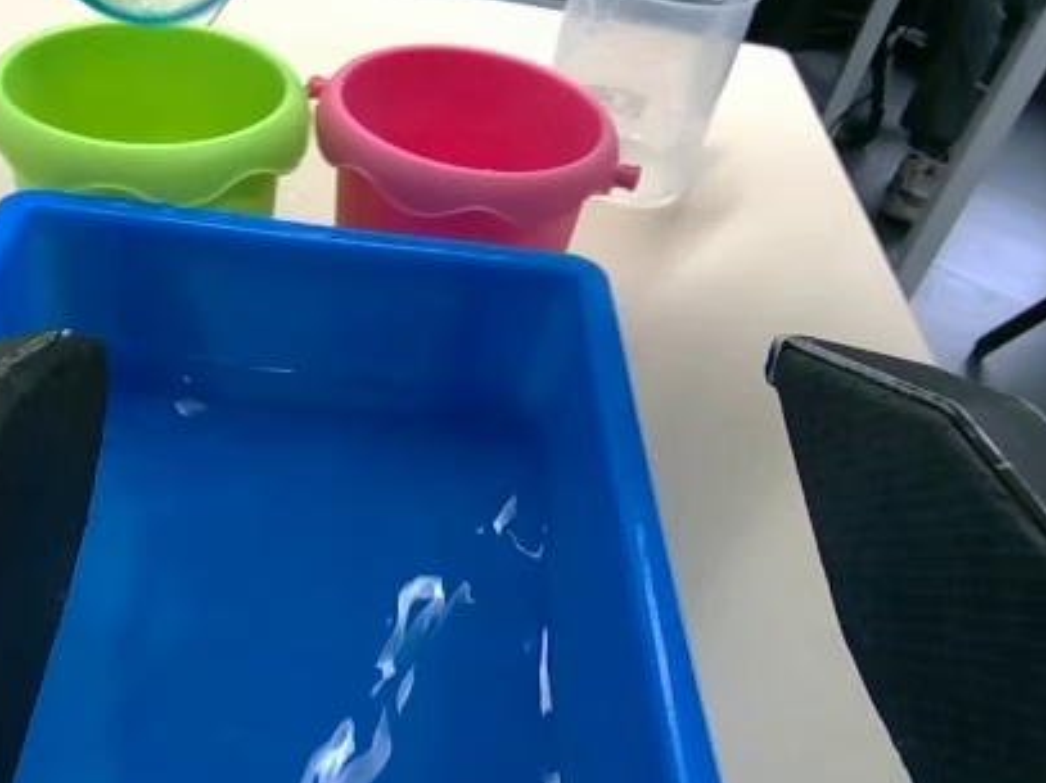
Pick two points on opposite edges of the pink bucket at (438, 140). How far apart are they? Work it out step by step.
Real span: about 10.8 cm
Edges: (317, 127), (621, 162)
Apparent span = sqrt((621 - 317)^2 + (162 - 127)^2) = 306 px
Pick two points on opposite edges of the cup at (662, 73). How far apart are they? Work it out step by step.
Real span: about 7.9 cm
Edges: (562, 36), (718, 95)
Apparent span = sqrt((718 - 562)^2 + (95 - 36)^2) = 167 px
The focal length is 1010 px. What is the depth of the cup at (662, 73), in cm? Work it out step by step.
Distance = focal length * real span / apparent span = 1010 * 7.9 / 167 = 47.8 cm
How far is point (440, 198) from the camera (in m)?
0.326
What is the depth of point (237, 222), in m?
0.308
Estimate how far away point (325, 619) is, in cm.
27.1
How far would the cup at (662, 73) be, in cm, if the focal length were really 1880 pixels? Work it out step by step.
Distance = focal length * real span / apparent span = 1880 * 7.9 / 167 = 88.9 cm
